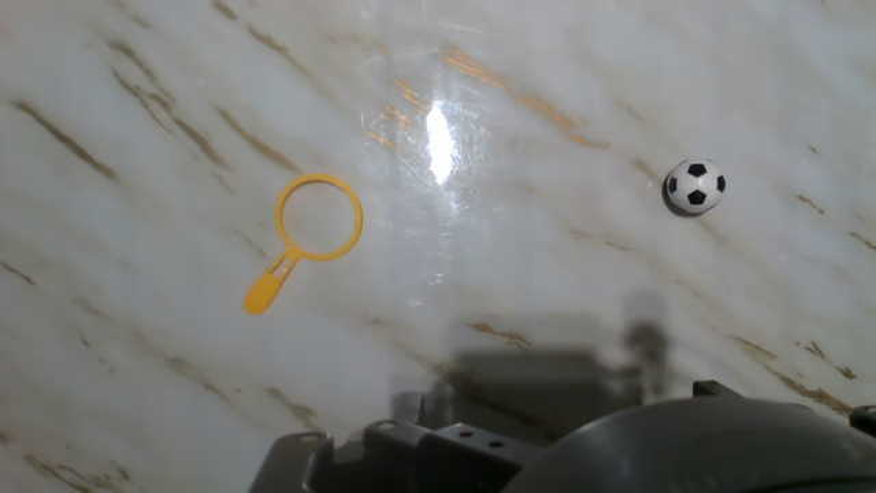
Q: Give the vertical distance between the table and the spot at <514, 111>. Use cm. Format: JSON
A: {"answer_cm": 0.0}
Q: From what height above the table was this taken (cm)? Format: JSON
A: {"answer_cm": 42.7}
